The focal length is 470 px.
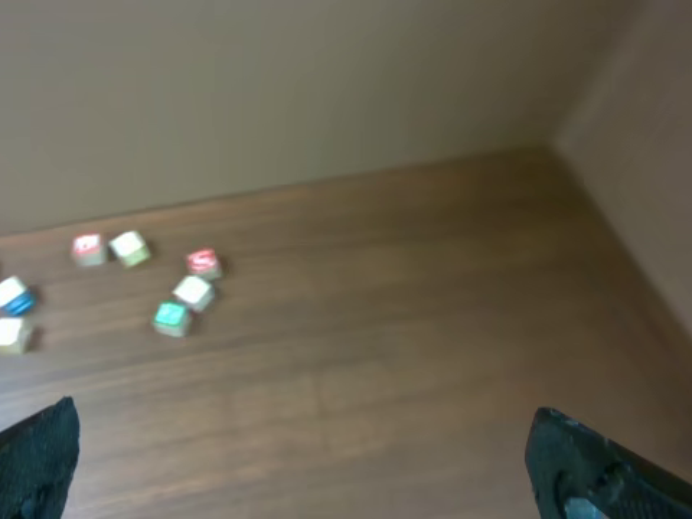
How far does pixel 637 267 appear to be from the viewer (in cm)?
69.4

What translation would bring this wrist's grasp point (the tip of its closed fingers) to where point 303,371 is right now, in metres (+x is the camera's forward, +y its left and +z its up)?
(0.461, 0.043, -0.099)

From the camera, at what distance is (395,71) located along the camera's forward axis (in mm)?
587

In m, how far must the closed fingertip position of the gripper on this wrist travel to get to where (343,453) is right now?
0.453

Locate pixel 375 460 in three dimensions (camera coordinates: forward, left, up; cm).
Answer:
(51.2, -3.1, -21.8)

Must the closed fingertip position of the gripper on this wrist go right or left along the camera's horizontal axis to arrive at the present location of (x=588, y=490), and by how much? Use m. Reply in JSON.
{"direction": "right", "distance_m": 0.049}

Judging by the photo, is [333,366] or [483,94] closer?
[333,366]

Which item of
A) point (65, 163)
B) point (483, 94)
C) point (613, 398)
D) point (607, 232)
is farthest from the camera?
point (607, 232)

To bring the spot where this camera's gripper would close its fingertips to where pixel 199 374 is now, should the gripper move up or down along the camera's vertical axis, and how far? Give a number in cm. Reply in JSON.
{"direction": "down", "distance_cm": 10.1}

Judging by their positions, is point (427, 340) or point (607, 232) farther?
point (607, 232)

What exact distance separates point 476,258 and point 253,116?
0.359 m

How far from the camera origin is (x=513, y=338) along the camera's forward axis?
611 mm

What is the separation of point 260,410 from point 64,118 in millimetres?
397

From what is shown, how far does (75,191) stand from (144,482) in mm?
374

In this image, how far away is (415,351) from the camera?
0.586m

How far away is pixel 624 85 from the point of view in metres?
0.671

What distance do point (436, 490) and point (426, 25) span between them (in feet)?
1.691

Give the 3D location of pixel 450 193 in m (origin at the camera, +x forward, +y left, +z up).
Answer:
(0.732, -0.157, 0.100)

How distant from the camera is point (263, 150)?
628mm

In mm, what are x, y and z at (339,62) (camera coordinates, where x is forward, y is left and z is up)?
(551, 9, 232)

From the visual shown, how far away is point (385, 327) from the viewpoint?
59.9 cm

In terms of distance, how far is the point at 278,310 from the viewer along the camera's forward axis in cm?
59.4

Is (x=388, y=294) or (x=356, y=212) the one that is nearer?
(x=388, y=294)

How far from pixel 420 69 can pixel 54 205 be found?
0.514m

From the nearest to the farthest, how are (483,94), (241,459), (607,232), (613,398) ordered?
(241,459)
(613,398)
(483,94)
(607,232)

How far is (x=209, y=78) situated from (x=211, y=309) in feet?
0.911

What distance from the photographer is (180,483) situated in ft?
1.558
